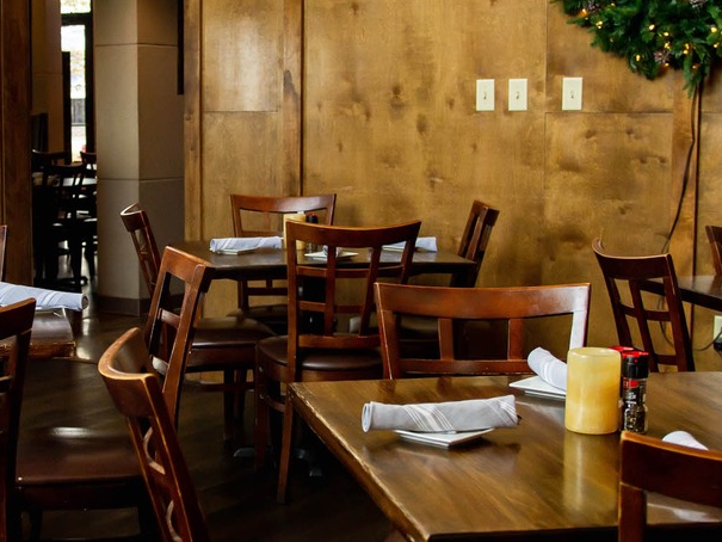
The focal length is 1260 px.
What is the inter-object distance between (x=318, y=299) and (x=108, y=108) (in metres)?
3.64

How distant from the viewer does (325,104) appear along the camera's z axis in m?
5.66

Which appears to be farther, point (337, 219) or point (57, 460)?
point (337, 219)

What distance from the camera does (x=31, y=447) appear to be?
2.97 meters

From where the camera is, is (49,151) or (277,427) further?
(49,151)

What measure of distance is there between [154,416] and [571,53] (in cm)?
374

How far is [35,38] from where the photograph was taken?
12.5m

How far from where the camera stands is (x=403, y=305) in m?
2.71

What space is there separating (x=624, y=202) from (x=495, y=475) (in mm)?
3325

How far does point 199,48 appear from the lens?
5892 mm

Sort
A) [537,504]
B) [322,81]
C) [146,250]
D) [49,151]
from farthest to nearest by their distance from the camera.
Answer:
[49,151] → [322,81] → [146,250] → [537,504]

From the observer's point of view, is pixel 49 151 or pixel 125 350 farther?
pixel 49 151

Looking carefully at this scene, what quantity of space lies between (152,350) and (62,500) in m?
0.66

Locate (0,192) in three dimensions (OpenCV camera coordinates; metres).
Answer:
(-1.95, -0.42, 6.69)

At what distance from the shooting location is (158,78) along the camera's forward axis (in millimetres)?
8144

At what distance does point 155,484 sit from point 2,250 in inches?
94.0

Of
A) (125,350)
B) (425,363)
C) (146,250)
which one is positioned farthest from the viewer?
(146,250)

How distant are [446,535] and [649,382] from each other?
1099 mm

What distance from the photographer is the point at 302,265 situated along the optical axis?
420 cm

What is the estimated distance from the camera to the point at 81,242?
9.67m

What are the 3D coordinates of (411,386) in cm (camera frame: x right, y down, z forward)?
(10, 22, 246)

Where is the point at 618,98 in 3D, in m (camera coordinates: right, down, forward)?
(0.99, -0.67, 4.99)

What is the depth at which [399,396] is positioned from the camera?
2362mm
